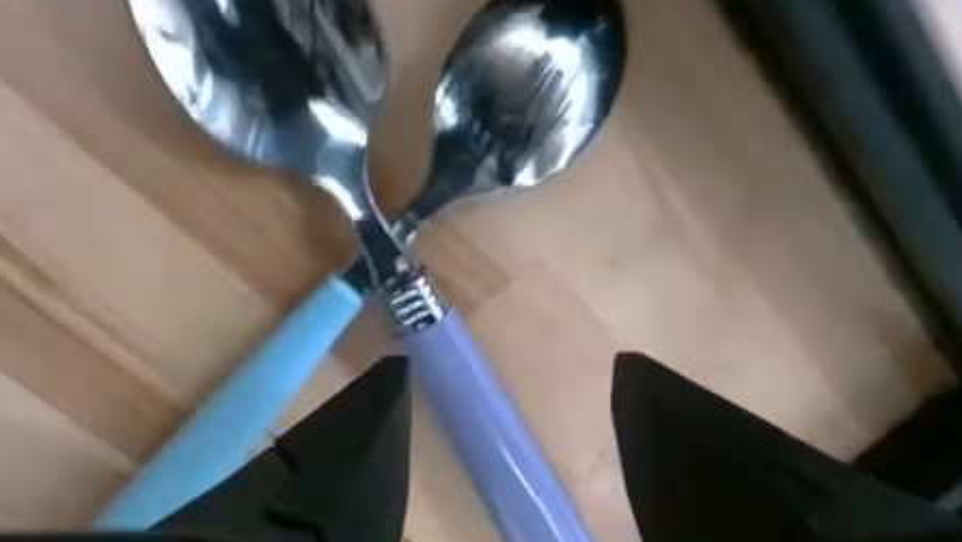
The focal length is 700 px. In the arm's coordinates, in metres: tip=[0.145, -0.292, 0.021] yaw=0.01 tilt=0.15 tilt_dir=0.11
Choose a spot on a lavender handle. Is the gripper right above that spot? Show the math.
Lavender handle: at (492, 448)
Where the gripper would land: (483, 310)
Offset right in the image ~ 0.001 m
Offset up in the image ~ -0.028 m
Image right, in the arm's axes = (cos(yaw), sin(yaw)) = (cos(0.01), sin(0.01)) = (1.000, 0.010)
Image up, in the arm's axes = (-sin(yaw), cos(yaw)) = (-0.010, 1.000)
Move = offset right * image right + offset up * image up = 0.001 * (1.000, 0.010) + (-0.028) * (-0.010, 1.000) = (0.001, -0.028) m
New position = tip + move = (0.145, -0.292) + (0.001, -0.028) = (0.146, -0.320) m
Distance to move = sqrt(0.001**2 + (-0.028)**2) = 0.028 m
Lined up (within 0.02 m)? 0.028 >= 0.02, so no
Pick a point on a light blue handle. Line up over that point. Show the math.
Light blue handle: at (253, 391)
Where the gripper would land: (483, 310)
Offset right in the image ~ -0.044 m
Offset up in the image ~ -0.012 m
Image right, in the arm's axes = (cos(yaw), sin(yaw)) = (cos(0.01), sin(0.01)) = (1.000, 0.010)
Image up, in the arm's axes = (-sin(yaw), cos(yaw)) = (-0.010, 1.000)
Move = offset right * image right + offset up * image up = -0.044 * (1.000, 0.010) + (-0.012) * (-0.010, 1.000) = (-0.044, -0.012) m
New position = tip + move = (0.145, -0.292) + (-0.044, -0.012) = (0.101, -0.304) m
Distance to move = sqrt((-0.044)**2 + (-0.012)**2) = 0.046 m
Already lined up (within 0.02 m)? 0.046 >= 0.02, so no
